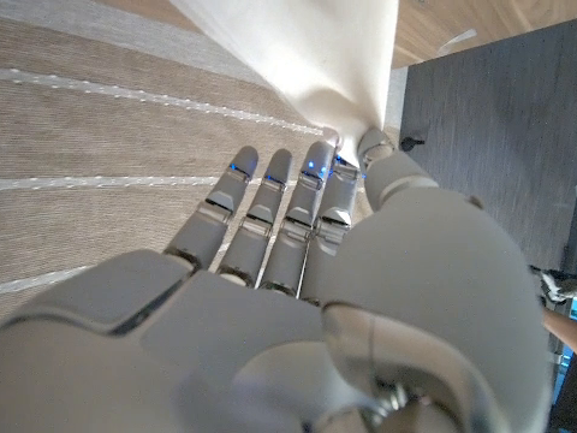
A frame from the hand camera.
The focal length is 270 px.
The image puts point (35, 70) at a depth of 33.1cm.
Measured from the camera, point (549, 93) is 120.3cm away.
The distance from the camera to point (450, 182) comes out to 155.8cm.
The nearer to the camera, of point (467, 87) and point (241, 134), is point (241, 134).
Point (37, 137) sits 33.7cm from the camera.
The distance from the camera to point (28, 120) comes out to 33.1cm.
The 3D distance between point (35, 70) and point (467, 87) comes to 178.4cm.
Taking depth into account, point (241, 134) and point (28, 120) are 26.6cm apart.
